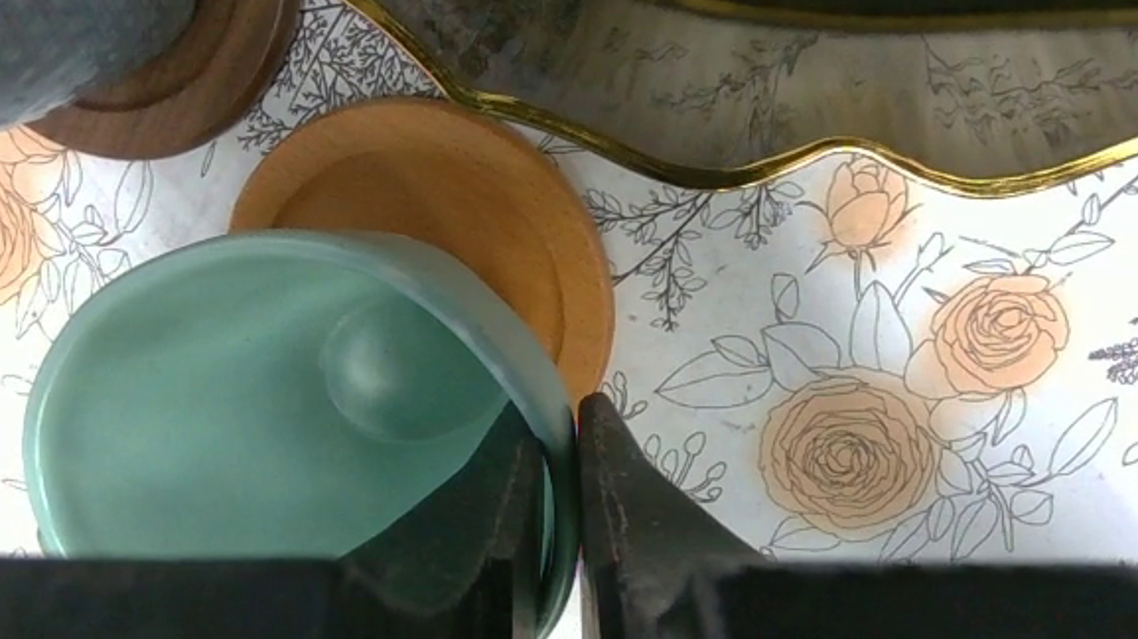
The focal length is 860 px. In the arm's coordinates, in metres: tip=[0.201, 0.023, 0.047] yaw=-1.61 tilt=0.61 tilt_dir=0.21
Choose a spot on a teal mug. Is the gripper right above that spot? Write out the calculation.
Teal mug: at (253, 407)
Going straight down, the gripper lands at: (592, 345)
Offset right in the picture ≈ -0.060 m
Offset up in the picture ≈ -0.003 m
Picture right, in the arm's axes = (cos(yaw), sin(yaw)) = (cos(-1.61), sin(-1.61)) = (-0.039, -0.999)
Picture up, in the arm's axes = (-sin(yaw), cos(yaw)) = (0.999, -0.039)
Move = offset right · picture right + offset up · picture up = -0.060 · (-0.039, -0.999) + (-0.003) · (0.999, -0.039) = (-0.001, 0.060) m
Target = tip + move = (0.201, 0.023) + (-0.001, 0.060) = (0.200, 0.083) m
Distance to move = √((-0.001)² + 0.060²) = 0.060 m
Lined up (within 0.02 m)? 0.060 ≥ 0.02, so no
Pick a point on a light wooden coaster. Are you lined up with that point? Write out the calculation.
Light wooden coaster: at (482, 200)
Going straight down, the gripper lands at: (592, 345)
Offset right in the picture ≈ -0.024 m
Offset up in the picture ≈ 0.030 m
Picture right, in the arm's axes = (cos(yaw), sin(yaw)) = (cos(-1.61), sin(-1.61)) = (-0.039, -0.999)
Picture up, in the arm's axes = (-sin(yaw), cos(yaw)) = (0.999, -0.039)
Move = offset right · picture right + offset up · picture up = -0.024 · (-0.039, -0.999) + 0.030 · (0.999, -0.039) = (0.031, 0.023) m
Target = tip + move = (0.201, 0.023) + (0.031, 0.023) = (0.232, 0.046) m
Distance to move = √(0.031² + 0.023²) = 0.039 m
Lined up (within 0.02 m)? 0.039 ≥ 0.02, so no
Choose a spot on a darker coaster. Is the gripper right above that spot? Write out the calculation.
Darker coaster: at (215, 52)
Going straight down, the gripper lands at: (592, 345)
Offset right in the picture ≈ -0.079 m
Offset up in the picture ≈ 0.061 m
Picture right, in the arm's axes = (cos(yaw), sin(yaw)) = (cos(-1.61), sin(-1.61)) = (-0.039, -0.999)
Picture up, in the arm's axes = (-sin(yaw), cos(yaw)) = (0.999, -0.039)
Move = offset right · picture right + offset up · picture up = -0.079 · (-0.039, -0.999) + 0.061 · (0.999, -0.039) = (0.064, 0.077) m
Target = tip + move = (0.201, 0.023) + (0.064, 0.077) = (0.265, 0.100) m
Distance to move = √(0.064² + 0.077²) = 0.100 m
Lined up (within 0.02 m)? 0.100 ≥ 0.02, so no
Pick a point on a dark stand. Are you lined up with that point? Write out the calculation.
Dark stand: at (827, 71)
Going straight down, the gripper lands at: (592, 345)
Offset right in the picture ≈ 0.042 m
Offset up in the picture ≈ 0.057 m
Picture right, in the arm's axes = (cos(yaw), sin(yaw)) = (cos(-1.61), sin(-1.61)) = (-0.039, -0.999)
Picture up, in the arm's axes = (-sin(yaw), cos(yaw)) = (0.999, -0.039)
Move = offset right · picture right + offset up · picture up = 0.042 · (-0.039, -0.999) + 0.057 · (0.999, -0.039) = (0.055, -0.044) m
Target = tip + move = (0.201, 0.023) + (0.055, -0.044) = (0.256, -0.021) m
Distance to move = √(0.055² + (-0.044)²) = 0.070 m
Lined up (within 0.02 m)? 0.070 ≥ 0.02, so no
